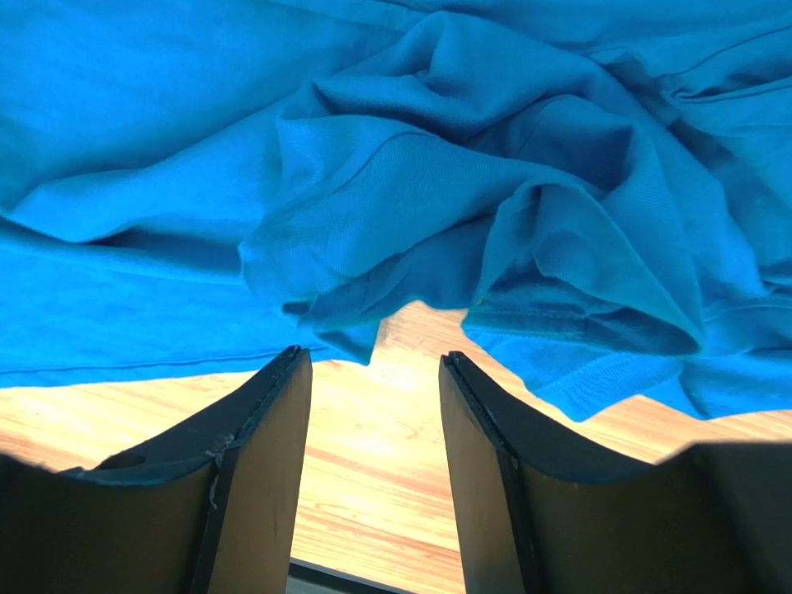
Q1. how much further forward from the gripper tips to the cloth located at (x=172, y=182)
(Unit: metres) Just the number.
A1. 0.075

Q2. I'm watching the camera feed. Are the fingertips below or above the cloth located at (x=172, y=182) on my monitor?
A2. below

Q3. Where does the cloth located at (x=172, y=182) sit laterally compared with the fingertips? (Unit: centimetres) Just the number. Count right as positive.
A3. -7.4

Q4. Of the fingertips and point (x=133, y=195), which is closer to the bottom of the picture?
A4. the fingertips

